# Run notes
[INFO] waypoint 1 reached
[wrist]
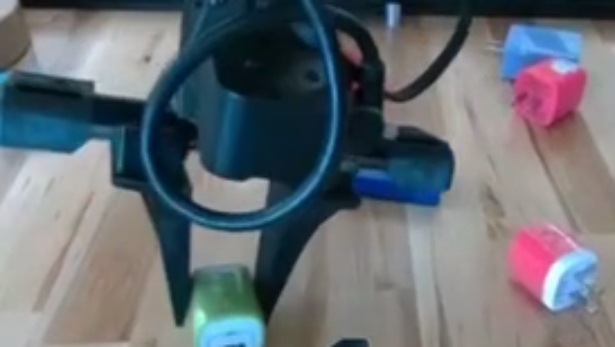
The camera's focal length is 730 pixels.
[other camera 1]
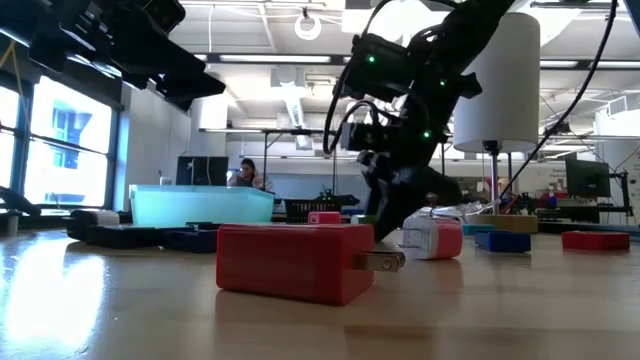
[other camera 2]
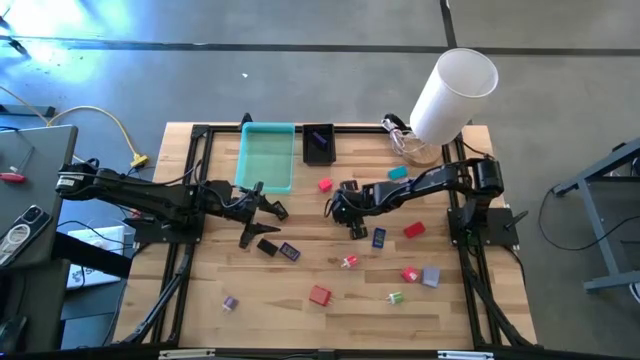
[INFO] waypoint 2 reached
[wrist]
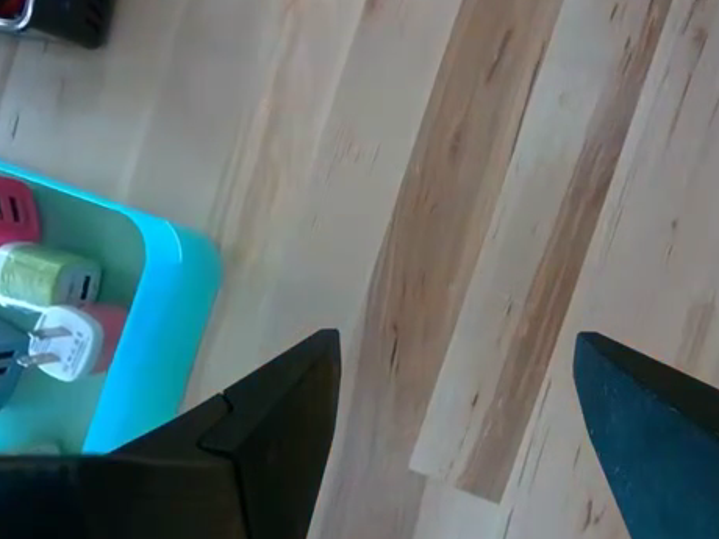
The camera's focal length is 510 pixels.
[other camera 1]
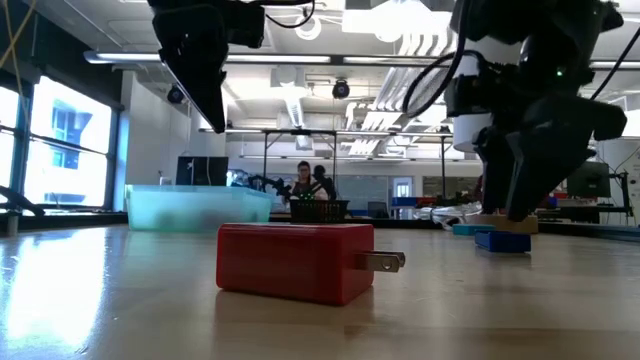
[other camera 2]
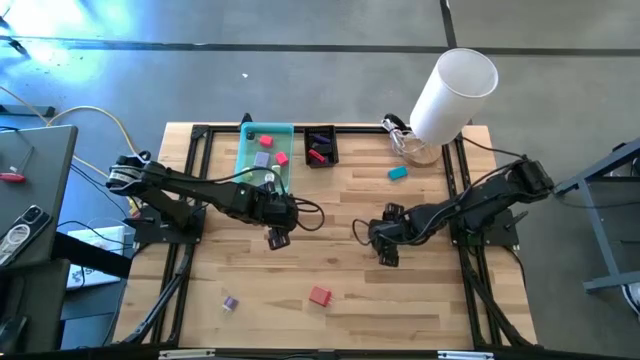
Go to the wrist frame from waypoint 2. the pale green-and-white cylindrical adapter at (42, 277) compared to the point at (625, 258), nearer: The point at (625, 258)
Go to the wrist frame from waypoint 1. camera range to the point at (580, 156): 18.0 inches
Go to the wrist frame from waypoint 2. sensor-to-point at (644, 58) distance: 8.2 inches
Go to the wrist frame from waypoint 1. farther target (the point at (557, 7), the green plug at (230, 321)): The point at (557, 7)
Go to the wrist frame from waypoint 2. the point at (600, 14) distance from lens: 8.4 inches
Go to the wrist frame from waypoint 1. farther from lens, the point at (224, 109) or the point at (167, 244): The point at (167, 244)
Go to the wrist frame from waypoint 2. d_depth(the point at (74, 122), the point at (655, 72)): 2.9 inches
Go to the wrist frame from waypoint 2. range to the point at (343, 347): 9.5 inches
